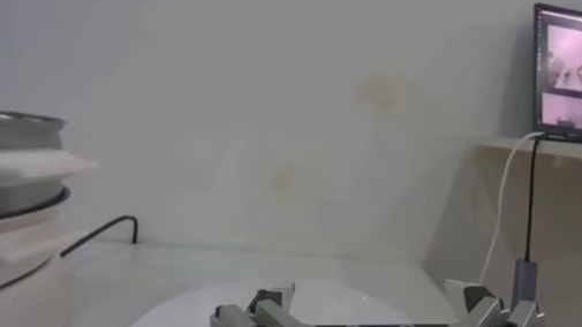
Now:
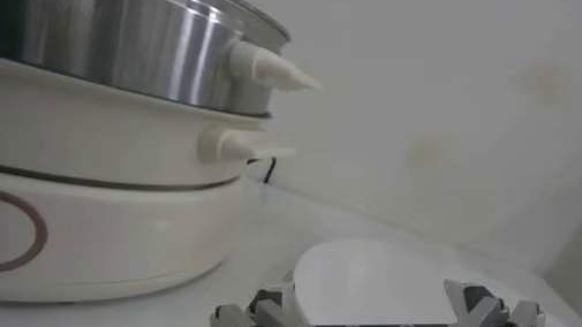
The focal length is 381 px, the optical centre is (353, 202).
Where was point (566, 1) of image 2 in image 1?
[377, 17]
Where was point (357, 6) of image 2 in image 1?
[182, 54]
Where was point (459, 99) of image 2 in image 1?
[304, 122]
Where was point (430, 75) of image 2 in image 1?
[271, 105]
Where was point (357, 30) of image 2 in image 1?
[188, 77]
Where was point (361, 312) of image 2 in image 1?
out of view
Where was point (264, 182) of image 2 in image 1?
[132, 242]
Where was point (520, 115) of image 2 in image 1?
[363, 125]
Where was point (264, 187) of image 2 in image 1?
[133, 247]
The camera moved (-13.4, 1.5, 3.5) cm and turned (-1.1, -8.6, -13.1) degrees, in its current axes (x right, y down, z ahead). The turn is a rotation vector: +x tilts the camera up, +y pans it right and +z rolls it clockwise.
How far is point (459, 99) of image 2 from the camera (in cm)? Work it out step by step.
In image 1: (304, 122)
Lens distortion: small
With the camera's turn undone = (304, 122) rotated by (1.1, 8.6, 13.1) degrees = (381, 112)
Disparity in x = 381 - 459 = -78 px
Pixels from centre = 381 - 353 = 28 px
Depth = (focal length * move right - pixels from centre * move ahead) / disparity = (381 * (-13.4) - 28 * 3.5) / (-78) = (-5105.4 - 98) / (-78) = -5203.4 / (-78) = 66.7 cm
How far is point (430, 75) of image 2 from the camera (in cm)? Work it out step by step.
In image 1: (271, 105)
Lens distortion: small
With the camera's turn undone = (271, 105) rotated by (1.1, 8.6, 13.1) degrees = (353, 89)
Disparity in x = 353 - 430 = -77 px
Pixels from centre = 353 - 353 = 0 px
Depth = (focal length * move right - pixels from centre * move ahead) / disparity = (381 * (-13.4) - 0 * 3.5) / (-77) = (-5105.4 - 0) / (-77) = -5105.4 / (-77) = 66.3 cm
